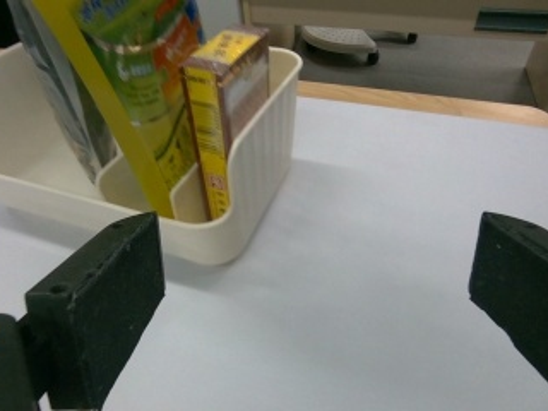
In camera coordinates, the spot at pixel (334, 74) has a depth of 67.4 inches.
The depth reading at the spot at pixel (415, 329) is 8.1 inches.
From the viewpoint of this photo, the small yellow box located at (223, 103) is 7.2 inches away.
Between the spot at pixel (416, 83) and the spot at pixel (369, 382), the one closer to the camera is the spot at pixel (369, 382).
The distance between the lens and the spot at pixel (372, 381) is 7.4 inches.
